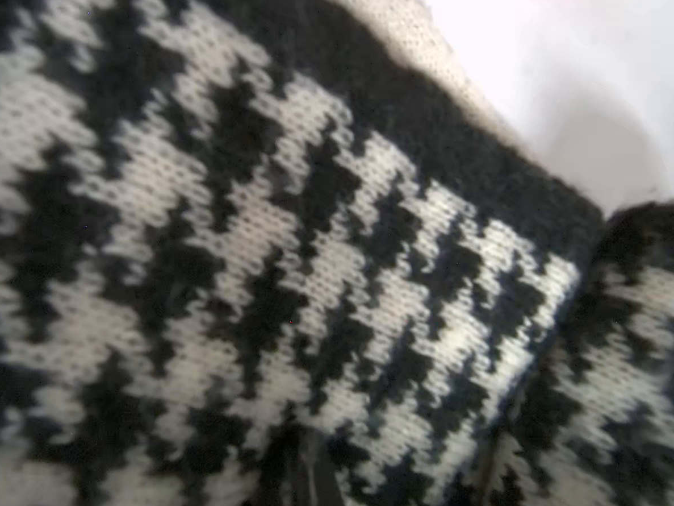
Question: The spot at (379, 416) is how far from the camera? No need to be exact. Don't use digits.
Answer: Ten centimetres

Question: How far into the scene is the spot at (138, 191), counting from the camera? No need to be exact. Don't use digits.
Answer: Six centimetres

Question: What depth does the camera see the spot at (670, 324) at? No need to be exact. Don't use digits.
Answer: Ten centimetres

